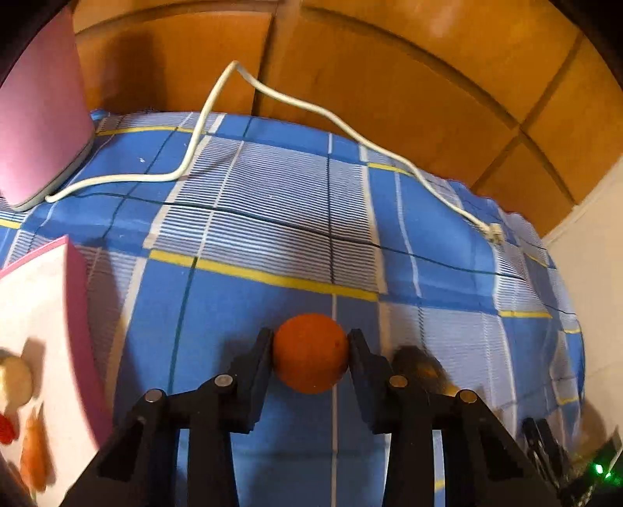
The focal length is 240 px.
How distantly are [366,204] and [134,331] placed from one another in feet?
0.711

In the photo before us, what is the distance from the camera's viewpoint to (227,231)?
0.159 m

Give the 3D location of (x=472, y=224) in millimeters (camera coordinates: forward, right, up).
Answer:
(272, 226, 65)

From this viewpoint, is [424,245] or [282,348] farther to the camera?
[424,245]

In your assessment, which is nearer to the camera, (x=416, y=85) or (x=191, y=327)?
(x=191, y=327)

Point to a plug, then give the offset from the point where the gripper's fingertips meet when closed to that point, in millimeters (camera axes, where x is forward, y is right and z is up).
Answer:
[493, 232], offset (128, 256, 89)

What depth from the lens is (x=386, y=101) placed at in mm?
239

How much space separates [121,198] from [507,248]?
19.87 inches

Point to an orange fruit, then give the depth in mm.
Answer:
[310, 353], 97 mm

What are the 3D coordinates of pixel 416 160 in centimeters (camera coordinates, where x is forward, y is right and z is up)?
(31.3, 16.4, 16.9)

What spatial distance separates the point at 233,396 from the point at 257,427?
5.8 cm

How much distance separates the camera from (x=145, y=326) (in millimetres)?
113

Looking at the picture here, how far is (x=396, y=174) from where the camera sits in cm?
24.3

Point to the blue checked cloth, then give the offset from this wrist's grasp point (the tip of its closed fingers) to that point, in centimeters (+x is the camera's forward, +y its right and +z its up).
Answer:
(273,218), offset (4.7, -2.8, 7.5)

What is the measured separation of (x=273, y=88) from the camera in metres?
0.232

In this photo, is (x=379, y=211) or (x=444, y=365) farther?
(x=379, y=211)

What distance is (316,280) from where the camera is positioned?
0.538ft

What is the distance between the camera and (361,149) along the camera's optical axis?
0.251m

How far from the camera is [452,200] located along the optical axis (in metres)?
0.287

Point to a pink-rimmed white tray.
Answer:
[74, 312]

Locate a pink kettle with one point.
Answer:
(39, 109)

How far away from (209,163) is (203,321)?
0.464 feet
